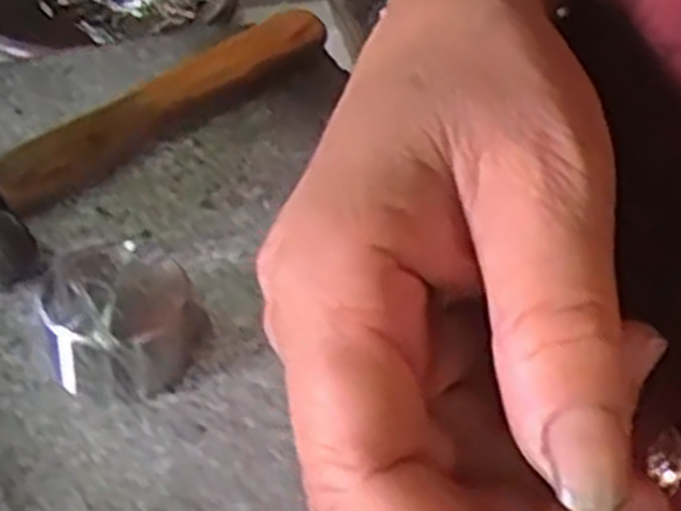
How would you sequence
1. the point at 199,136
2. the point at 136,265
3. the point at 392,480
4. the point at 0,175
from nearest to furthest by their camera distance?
the point at 392,480 → the point at 136,265 → the point at 0,175 → the point at 199,136

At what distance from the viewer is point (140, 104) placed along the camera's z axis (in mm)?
313

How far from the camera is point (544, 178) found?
0.185m

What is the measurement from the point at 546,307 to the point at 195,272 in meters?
0.130

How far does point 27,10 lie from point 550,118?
0.349m

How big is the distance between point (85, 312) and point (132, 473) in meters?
0.038

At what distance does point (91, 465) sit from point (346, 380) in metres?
0.088

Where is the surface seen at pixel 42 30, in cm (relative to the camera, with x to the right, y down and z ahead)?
(-13.3, -10.0, 48.5)

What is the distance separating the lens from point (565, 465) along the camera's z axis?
0.553 ft

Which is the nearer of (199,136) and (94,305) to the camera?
(94,305)

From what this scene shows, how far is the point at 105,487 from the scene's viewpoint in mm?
230

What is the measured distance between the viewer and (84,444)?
0.238m

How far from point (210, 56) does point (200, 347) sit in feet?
0.375

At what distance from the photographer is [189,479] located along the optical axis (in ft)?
0.764

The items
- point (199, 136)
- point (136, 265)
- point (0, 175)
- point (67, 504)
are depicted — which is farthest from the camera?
point (199, 136)

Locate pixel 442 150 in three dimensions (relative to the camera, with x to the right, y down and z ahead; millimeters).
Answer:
(18, -18, 189)

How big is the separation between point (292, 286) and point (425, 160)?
0.032 meters

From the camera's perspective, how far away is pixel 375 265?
0.177 m

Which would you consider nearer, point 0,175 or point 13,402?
point 13,402

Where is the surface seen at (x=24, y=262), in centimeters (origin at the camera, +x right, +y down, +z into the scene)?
(-7.8, 0.2, 26.6)

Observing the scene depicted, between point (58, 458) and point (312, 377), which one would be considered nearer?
point (312, 377)

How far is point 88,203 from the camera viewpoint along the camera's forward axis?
0.298 metres

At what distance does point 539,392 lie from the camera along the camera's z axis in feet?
0.565
